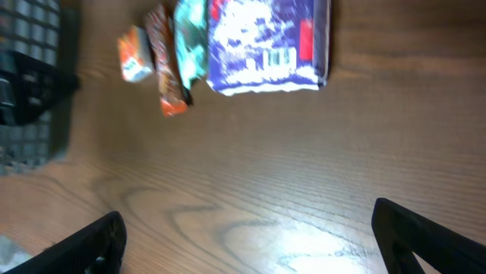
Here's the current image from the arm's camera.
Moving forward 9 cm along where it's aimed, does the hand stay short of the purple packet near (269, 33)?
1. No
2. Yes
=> 2. Yes
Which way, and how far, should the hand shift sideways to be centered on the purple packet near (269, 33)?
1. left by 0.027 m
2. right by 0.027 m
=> 2. right by 0.027 m
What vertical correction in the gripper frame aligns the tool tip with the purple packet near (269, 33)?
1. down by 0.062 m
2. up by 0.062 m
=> 2. up by 0.062 m
